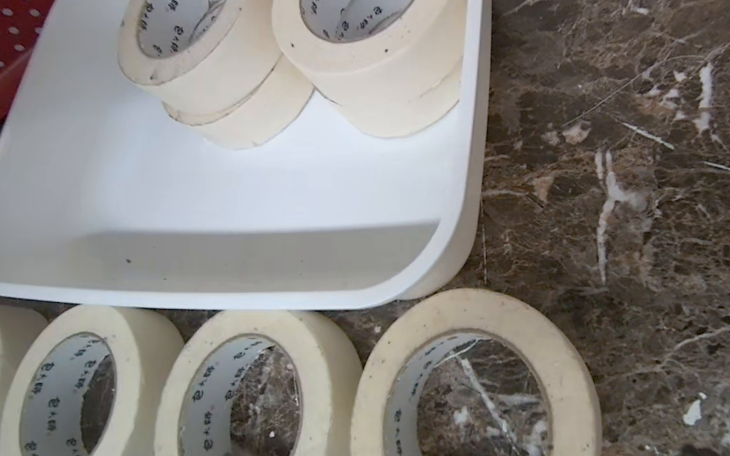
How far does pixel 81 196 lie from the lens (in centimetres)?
43.1

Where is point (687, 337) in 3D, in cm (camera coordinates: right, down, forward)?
(15.5, 5.0, 20.6)

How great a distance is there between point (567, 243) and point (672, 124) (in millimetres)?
84

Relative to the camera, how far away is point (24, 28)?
0.476 m

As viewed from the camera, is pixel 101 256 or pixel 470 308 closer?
pixel 470 308

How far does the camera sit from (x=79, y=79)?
431 millimetres

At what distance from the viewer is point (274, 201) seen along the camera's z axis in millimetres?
355

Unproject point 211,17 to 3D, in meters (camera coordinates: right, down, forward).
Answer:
(-0.108, -0.146, 0.379)

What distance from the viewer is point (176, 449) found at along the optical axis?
0.294 meters

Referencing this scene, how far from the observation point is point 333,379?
0.259 metres

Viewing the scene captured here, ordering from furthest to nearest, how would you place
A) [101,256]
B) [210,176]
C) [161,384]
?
1. [101,256]
2. [210,176]
3. [161,384]

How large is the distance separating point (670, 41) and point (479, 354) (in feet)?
0.656

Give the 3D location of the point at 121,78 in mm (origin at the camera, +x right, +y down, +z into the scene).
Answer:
(-198, -119, 455)

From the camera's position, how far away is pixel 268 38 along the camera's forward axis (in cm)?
31.6

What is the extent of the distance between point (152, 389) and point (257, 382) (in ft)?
0.193

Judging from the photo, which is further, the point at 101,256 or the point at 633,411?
the point at 101,256

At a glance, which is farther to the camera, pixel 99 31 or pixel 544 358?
pixel 99 31

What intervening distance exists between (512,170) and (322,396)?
15.5 centimetres

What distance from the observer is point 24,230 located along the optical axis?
0.399 m

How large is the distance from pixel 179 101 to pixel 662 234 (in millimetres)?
301

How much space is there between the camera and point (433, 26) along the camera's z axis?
0.775 ft

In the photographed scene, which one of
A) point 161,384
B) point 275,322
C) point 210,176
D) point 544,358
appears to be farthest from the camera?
point 210,176

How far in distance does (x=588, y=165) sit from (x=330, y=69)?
15.0 centimetres
